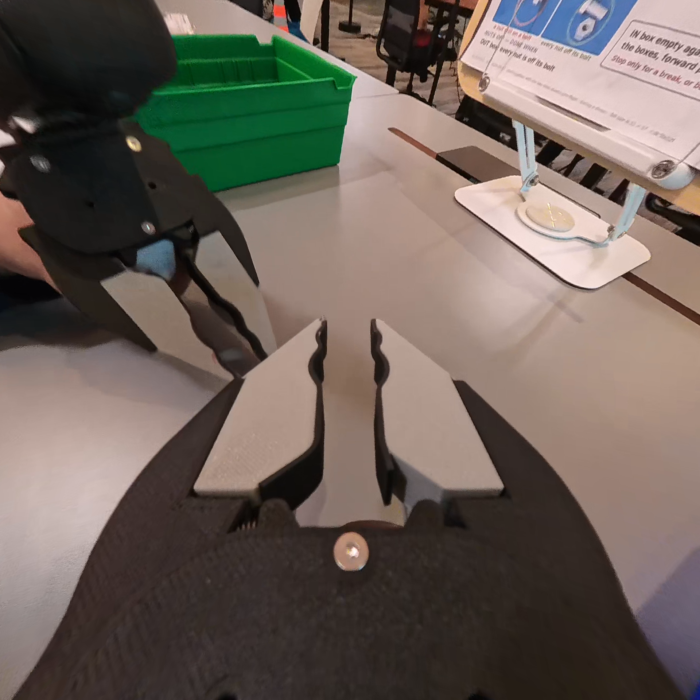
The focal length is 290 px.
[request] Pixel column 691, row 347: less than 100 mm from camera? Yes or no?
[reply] no
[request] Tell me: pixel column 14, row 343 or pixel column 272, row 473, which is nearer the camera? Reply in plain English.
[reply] Pixel column 272, row 473 is closest.
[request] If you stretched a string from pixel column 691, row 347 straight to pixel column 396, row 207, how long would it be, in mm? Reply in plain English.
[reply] They're about 349 mm apart.
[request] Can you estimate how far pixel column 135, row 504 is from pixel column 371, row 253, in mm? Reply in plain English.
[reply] ~310 mm
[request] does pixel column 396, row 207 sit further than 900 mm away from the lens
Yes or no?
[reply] no
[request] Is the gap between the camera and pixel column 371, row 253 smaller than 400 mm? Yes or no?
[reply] yes
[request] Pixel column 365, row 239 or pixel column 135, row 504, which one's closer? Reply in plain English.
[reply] That's pixel column 135, row 504.
